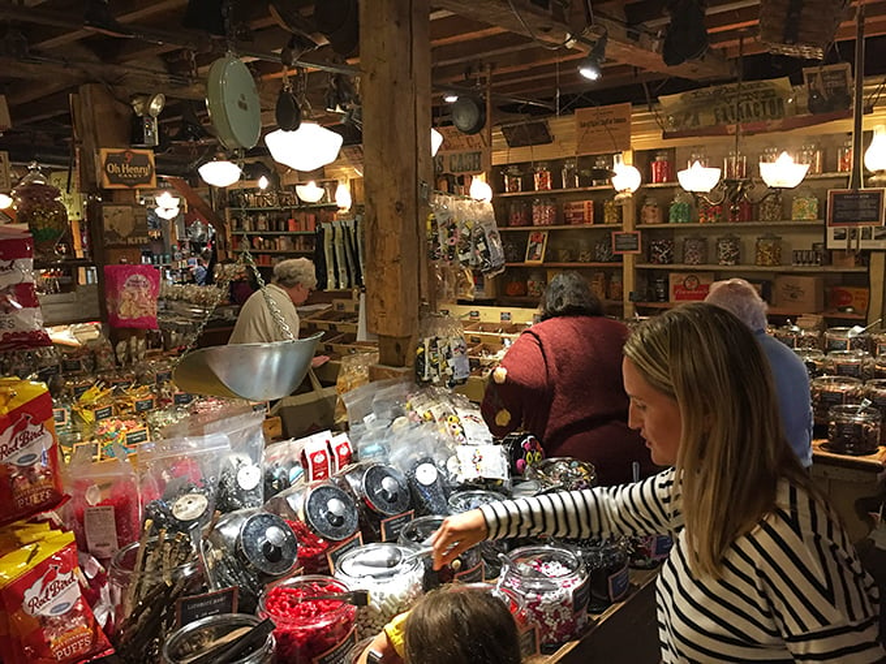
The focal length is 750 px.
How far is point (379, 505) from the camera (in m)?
2.008
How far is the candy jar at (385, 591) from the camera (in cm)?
170.8
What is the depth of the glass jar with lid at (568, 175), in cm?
793.0
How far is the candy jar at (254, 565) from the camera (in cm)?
171.2
